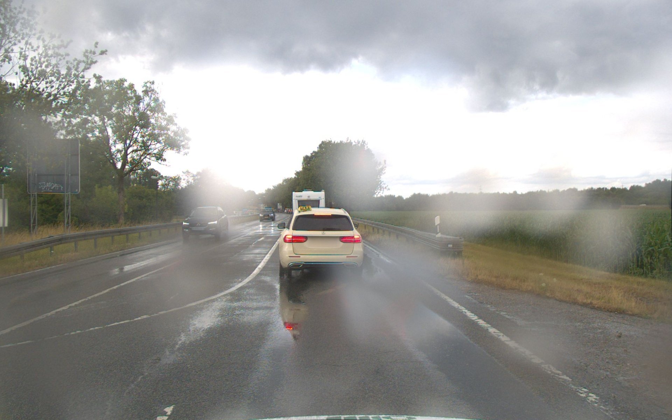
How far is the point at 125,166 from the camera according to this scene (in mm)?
41869

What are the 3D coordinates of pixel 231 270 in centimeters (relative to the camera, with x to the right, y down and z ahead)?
(-272, 149, 1397)

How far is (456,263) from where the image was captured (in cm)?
1336

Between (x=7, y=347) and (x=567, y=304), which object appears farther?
(x=567, y=304)

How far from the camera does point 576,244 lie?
22.7 m

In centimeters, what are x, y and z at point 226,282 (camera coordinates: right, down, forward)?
(-238, 150, 1170)

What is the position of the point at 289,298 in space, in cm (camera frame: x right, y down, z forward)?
(-105, 177, 1147)

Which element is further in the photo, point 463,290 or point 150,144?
point 150,144

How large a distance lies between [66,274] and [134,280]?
2.40 m

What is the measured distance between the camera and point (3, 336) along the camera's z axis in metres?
6.93

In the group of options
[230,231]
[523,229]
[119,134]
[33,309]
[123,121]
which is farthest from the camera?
[123,121]

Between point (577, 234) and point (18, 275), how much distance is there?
63.0 ft

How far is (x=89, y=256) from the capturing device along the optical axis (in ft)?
63.4

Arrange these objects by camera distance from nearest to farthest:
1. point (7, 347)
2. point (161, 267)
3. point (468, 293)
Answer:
point (7, 347), point (468, 293), point (161, 267)

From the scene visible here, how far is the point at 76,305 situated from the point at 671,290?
12832 millimetres

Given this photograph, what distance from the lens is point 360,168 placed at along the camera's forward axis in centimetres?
7855

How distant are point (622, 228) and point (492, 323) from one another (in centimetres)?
1552

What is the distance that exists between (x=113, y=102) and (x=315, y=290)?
105 feet

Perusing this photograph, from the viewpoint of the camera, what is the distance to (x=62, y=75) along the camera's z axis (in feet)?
97.6

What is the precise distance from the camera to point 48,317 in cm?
823

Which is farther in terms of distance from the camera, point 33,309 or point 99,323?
point 33,309

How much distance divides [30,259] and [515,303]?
16.2m

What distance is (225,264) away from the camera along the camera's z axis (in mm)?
15408
